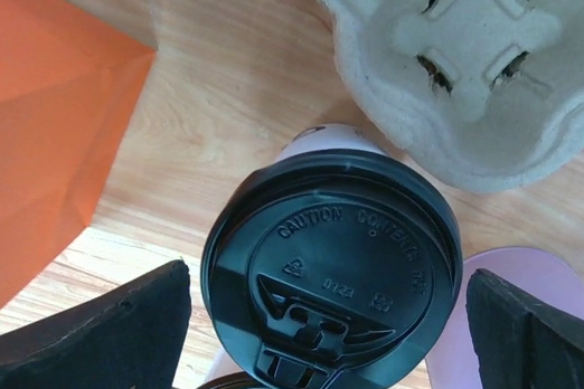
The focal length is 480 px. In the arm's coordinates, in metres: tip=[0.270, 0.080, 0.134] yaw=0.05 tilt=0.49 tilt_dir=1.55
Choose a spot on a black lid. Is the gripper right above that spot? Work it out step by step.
Black lid: pixel (332, 266)
Where the gripper would land: (327, 271)
Gap right in the picture ≈ 0.002 m
Gap up in the picture ≈ 0.002 m
Picture right, in the arm's axes = (cos(yaw), sin(yaw)) = (cos(0.05), sin(0.05)) = (0.999, 0.050)
Picture up, in the arm's axes = (-sin(yaw), cos(yaw)) = (-0.050, 0.999)
Move = gap right * picture right + gap up * picture up = 0.002 * (0.999, 0.050) + 0.002 * (-0.050, 0.999) = (0.002, 0.002) m
Goal = tip + move = (0.270, 0.080) + (0.002, 0.002) = (0.272, 0.082) m
Length of the move = sqrt(0.002^2 + 0.002^2) = 0.003 m
Lined up (within 0.02 m)? 0.003 < 0.02, so yes
